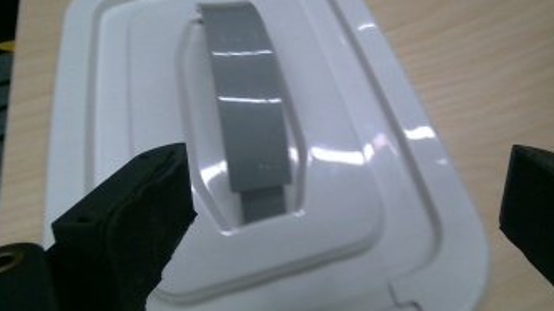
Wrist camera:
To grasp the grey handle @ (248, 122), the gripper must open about 1.0 inches.
